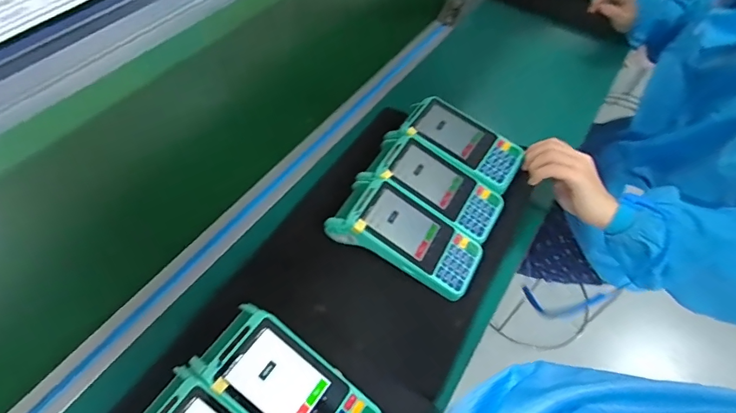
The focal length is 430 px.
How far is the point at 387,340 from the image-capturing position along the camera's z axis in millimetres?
453

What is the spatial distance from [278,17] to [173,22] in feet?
1.954

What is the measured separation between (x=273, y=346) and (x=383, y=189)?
0.206m

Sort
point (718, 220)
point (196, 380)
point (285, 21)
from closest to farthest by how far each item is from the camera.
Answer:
point (196, 380) < point (718, 220) < point (285, 21)

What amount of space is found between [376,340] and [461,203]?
0.188 meters

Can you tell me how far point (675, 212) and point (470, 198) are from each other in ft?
0.688

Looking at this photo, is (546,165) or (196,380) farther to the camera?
(546,165)

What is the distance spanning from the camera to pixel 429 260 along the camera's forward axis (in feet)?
1.546

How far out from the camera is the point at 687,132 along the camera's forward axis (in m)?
0.599

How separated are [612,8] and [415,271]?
53.1 cm

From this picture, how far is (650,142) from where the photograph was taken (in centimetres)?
67.0

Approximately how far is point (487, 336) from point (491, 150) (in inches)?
32.81

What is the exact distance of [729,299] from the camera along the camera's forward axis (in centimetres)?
45.2

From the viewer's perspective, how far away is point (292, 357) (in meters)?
0.388

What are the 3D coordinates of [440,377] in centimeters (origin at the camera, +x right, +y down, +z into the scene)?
(7.3, 17.3, 43.9)

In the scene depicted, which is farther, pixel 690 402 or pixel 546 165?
pixel 546 165

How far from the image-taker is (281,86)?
3.371 feet

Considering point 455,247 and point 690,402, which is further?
point 455,247

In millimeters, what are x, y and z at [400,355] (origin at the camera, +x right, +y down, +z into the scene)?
(34, 155, 448)

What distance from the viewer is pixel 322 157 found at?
1.986 feet

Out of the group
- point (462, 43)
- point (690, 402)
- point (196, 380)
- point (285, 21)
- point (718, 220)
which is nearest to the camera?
point (690, 402)

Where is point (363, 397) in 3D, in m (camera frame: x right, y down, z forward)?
(-0.004, 0.171, 0.389)

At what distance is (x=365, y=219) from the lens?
47.1cm
